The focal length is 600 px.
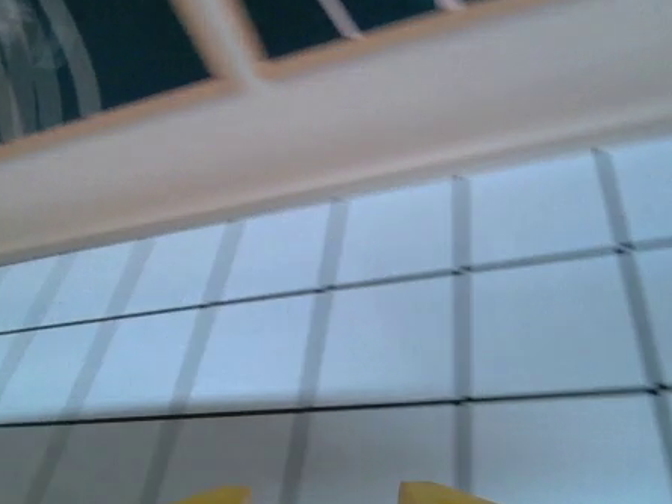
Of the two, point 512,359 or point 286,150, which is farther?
point 286,150

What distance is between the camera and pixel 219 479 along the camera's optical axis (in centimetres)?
35.9

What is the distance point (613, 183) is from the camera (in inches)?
16.37

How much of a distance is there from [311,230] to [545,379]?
22.9 cm

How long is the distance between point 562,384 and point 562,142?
0.21m

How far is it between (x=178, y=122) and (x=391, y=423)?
32.3 centimetres

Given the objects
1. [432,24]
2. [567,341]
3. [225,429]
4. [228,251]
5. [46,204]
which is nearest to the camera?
[567,341]

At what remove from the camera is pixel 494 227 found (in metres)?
0.43

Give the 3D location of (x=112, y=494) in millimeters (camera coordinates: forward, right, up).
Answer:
(379, -149, -161)

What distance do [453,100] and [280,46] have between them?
5.48 inches

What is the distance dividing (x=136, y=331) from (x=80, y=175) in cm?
19.1

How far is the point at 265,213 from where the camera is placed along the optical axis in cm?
53.2

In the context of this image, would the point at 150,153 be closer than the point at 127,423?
No

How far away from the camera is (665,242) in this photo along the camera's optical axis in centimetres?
36.9

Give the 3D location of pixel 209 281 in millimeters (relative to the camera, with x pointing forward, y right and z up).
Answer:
(495, -106, -25)

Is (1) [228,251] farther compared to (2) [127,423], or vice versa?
(1) [228,251]

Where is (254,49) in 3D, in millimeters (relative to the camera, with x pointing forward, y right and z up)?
(464, -63, 154)

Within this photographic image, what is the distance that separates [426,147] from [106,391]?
32.4 cm

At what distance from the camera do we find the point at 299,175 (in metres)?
0.55

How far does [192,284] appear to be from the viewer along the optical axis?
1.639 feet

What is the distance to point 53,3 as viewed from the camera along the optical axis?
1.497ft

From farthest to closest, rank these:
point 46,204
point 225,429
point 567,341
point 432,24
point 46,204
point 432,24
point 225,429
point 567,341

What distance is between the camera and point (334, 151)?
0.52 metres
